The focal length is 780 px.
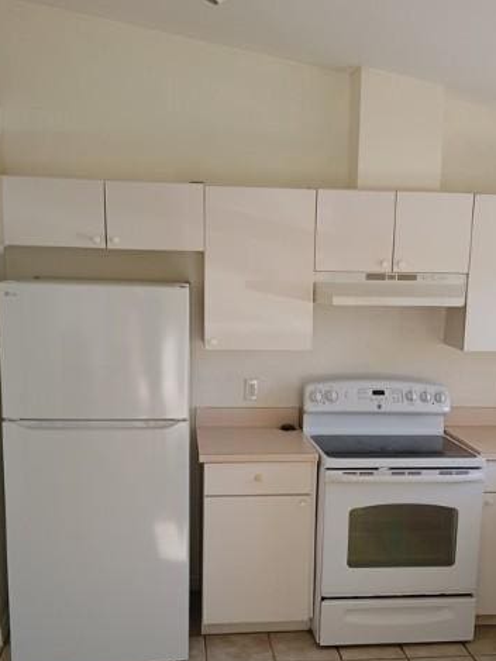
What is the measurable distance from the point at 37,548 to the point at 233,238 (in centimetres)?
153

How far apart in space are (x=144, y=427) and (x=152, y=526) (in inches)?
16.3

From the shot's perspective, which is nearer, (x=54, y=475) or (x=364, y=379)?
(x=54, y=475)

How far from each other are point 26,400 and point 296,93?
74.1 inches

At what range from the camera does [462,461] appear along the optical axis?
3.31 metres

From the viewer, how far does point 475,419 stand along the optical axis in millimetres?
3931

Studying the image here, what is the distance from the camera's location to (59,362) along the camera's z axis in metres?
3.06

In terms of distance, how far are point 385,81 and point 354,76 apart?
16cm

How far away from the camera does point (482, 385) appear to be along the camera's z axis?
3.94 meters

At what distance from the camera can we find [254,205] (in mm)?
3408

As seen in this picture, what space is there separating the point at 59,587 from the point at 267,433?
117 centimetres

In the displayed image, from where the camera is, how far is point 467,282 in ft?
11.5

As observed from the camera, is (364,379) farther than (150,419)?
Yes

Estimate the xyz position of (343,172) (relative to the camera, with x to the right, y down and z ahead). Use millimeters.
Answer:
(457, -748, 3787)

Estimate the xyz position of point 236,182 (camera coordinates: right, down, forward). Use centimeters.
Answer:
(-5, -69, 374)

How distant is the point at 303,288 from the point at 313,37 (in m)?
1.01

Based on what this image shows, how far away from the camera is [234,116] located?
3726mm

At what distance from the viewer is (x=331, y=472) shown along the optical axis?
329 centimetres

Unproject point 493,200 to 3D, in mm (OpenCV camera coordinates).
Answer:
(1094, -572, 3481)

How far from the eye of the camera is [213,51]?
12.1ft
